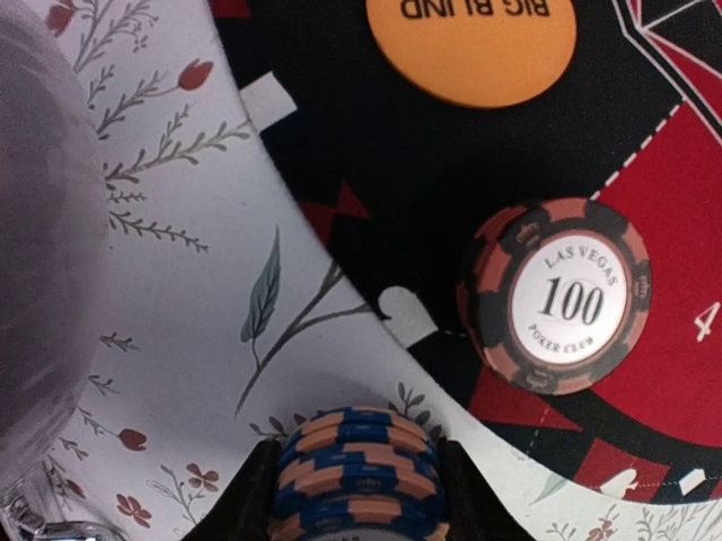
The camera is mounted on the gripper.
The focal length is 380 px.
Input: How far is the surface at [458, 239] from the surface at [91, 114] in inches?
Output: 4.1
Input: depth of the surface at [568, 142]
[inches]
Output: 3.0
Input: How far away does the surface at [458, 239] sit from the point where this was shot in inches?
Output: 3.2
